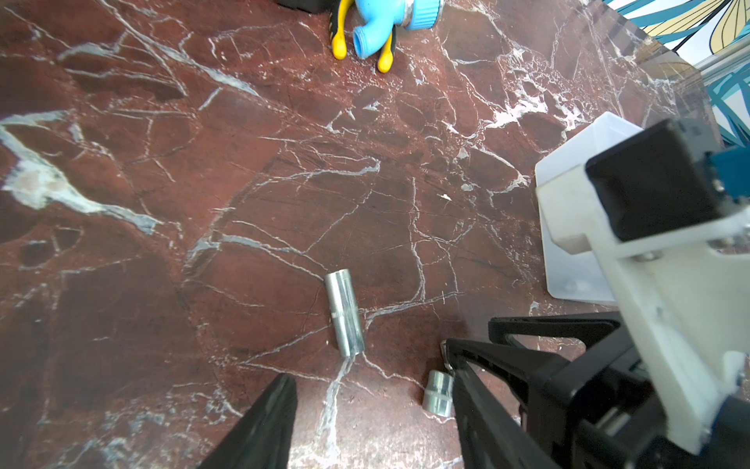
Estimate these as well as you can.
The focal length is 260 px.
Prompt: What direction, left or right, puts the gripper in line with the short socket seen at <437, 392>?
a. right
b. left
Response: a. right

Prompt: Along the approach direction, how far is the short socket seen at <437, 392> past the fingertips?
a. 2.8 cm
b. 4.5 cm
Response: b. 4.5 cm

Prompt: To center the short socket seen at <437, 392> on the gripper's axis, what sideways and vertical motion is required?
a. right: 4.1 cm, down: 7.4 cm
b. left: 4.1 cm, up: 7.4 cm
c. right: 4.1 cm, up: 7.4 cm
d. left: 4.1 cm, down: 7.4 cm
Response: a. right: 4.1 cm, down: 7.4 cm

